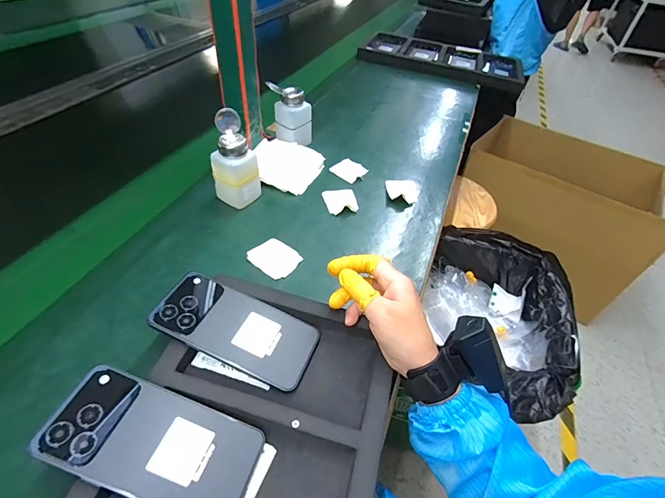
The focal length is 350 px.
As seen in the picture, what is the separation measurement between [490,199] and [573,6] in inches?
26.70

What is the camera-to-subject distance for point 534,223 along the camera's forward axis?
4.125 feet

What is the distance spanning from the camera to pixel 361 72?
935 mm

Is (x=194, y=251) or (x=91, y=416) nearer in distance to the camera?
(x=91, y=416)

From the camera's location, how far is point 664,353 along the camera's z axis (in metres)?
1.174

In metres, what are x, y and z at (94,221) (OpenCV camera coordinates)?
(-0.337, -0.038, 0.504)

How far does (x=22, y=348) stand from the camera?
36.5 centimetres

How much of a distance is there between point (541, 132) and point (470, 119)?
65.5 centimetres

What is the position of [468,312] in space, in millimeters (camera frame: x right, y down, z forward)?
(263, 123, 677)

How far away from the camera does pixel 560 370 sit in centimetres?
55.8

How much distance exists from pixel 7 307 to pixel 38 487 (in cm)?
22.4

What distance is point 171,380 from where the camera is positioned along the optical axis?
324 mm

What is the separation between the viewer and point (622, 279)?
1126mm

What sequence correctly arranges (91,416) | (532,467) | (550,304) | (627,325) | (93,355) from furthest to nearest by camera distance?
(627,325), (550,304), (93,355), (532,467), (91,416)

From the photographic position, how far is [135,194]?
1.769ft

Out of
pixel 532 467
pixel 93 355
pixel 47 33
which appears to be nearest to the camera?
pixel 532 467

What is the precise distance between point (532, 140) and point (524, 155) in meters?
0.065

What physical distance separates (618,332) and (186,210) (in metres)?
1.450

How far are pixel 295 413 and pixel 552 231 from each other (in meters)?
1.231

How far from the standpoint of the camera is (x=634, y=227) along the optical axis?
1.012 meters

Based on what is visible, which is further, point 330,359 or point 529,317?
point 529,317

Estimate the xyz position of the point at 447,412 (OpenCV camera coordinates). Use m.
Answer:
(0.104, 0.148, 0.317)

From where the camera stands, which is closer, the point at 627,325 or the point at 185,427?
the point at 185,427
